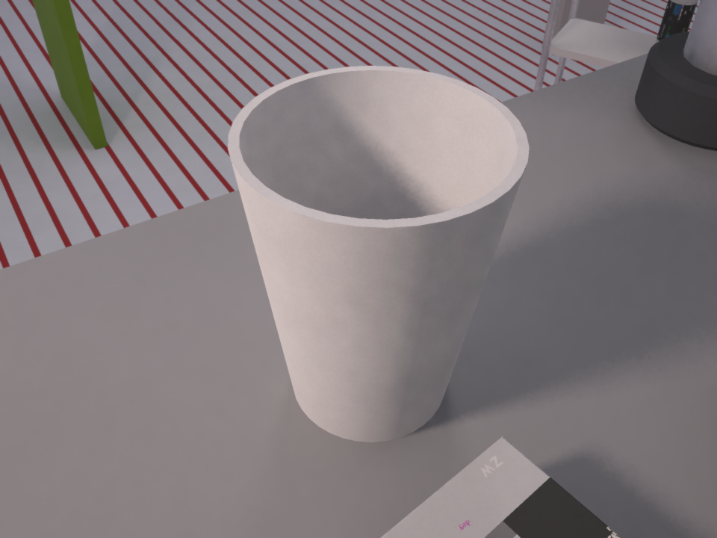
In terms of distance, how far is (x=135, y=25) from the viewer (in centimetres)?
211.8

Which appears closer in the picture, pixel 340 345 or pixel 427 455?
pixel 340 345

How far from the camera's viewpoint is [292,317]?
20.1 centimetres

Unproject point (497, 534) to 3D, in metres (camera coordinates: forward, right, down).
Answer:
(0.184, 0.037, 0.070)

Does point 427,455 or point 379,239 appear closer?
point 379,239

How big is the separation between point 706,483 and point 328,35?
6.615 feet

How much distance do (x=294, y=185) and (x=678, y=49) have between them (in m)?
0.274

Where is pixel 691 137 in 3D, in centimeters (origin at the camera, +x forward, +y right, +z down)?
(37.4, 17.9, -7.1)

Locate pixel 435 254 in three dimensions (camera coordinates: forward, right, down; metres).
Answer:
(0.170, 0.019, -0.004)

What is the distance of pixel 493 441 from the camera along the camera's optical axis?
23.9cm

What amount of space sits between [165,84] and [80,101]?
0.347 m

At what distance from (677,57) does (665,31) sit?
1.023 metres

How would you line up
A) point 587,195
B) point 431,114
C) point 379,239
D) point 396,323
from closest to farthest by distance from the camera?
point 379,239 → point 396,323 → point 431,114 → point 587,195

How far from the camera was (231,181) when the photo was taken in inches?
59.96

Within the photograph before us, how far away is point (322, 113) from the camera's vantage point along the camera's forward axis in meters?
0.221

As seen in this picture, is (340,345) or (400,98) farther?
(400,98)

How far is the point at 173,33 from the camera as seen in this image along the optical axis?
207.5 centimetres

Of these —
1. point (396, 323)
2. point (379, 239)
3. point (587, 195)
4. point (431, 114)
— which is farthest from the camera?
point (587, 195)

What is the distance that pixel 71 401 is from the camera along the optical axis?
0.817 feet

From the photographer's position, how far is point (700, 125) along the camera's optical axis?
36.8 centimetres

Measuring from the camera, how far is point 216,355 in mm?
266

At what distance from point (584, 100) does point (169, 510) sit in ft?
1.077

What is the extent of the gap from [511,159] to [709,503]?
13.0cm
